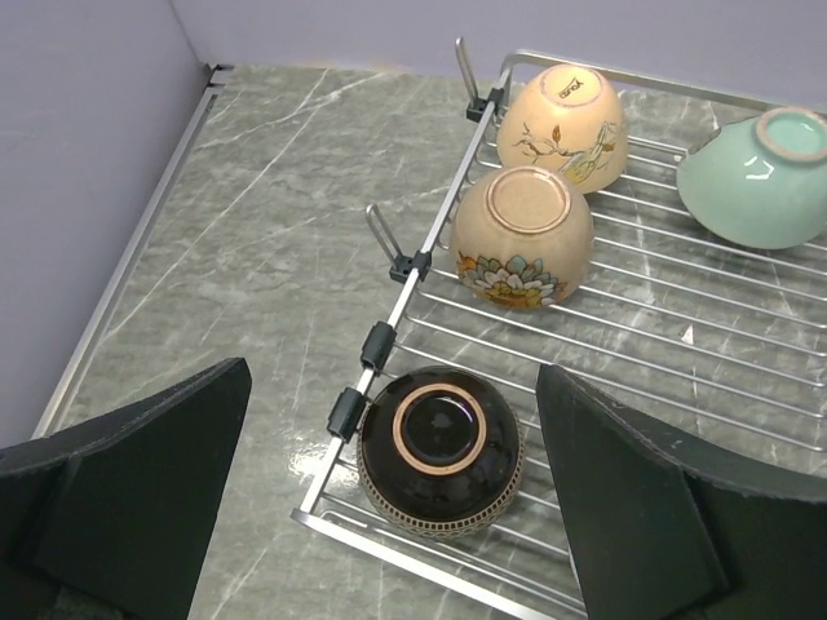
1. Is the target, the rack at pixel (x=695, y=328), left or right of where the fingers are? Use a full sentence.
To reach the rack at pixel (x=695, y=328), the hand has to go right.
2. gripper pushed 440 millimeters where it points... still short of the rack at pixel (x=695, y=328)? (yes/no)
no
